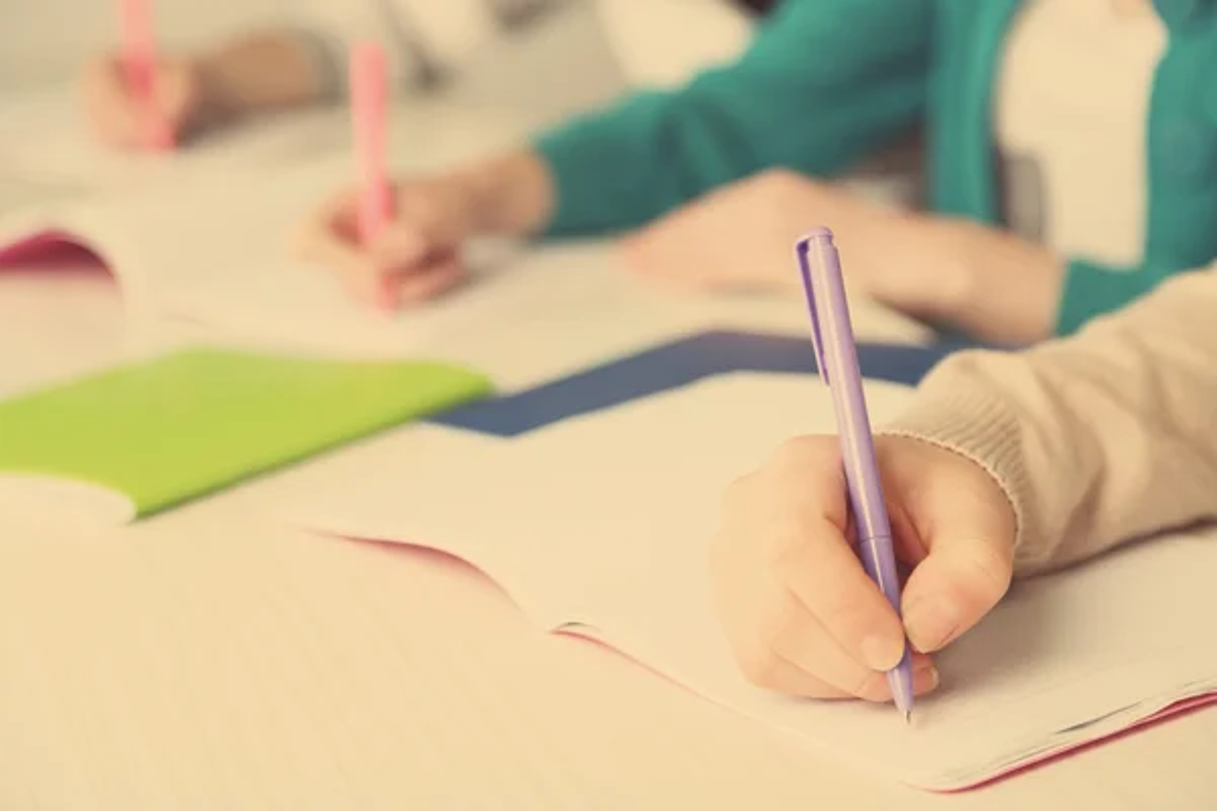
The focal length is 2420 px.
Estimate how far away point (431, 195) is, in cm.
120.1
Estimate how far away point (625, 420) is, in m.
0.943
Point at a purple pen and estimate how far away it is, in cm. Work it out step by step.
Pixel: (852, 426)
Opposite edges: (812, 232), (909, 718)
Span in the image = √((909 - 812)² + (718 - 232)²) = 496 px
True span ≈ 14.7 cm
Depth = focal length · true span / span in the image = 2420 · 14.7 / 496 = 71.7 cm
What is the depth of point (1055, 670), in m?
0.732
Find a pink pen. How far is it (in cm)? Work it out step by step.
Pixel: (372, 144)
Opposite edges: (366, 43), (386, 307)
Span in the image = √((386 - 366)² + (307 - 43)²) = 265 px
True span ≈ 12.4 cm
Depth = focal length · true span / span in the image = 2420 · 12.4 / 265 = 113.2 cm
